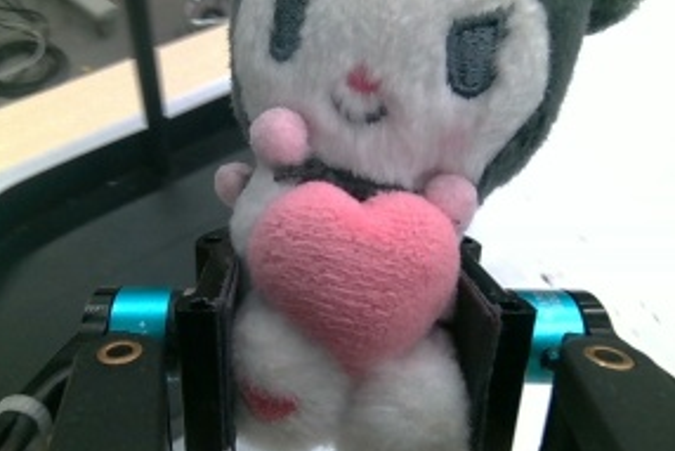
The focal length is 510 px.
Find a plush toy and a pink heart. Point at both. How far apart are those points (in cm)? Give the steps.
Plush toy: at (402, 57), depth ≈ 7.8 cm
Pink heart: at (355, 260), depth ≈ 7.6 cm
Offset across the image ≈ 3.2 cm
Depth offset = 7.8 - 7.6 = 0.2 cm
Straight-line distance = √(offset across the image² + depth offset²) = √(3.2² + 0.2²) = 3.2 cm
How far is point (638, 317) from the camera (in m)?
0.272
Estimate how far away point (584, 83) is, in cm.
38.4
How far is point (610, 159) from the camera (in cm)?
34.0
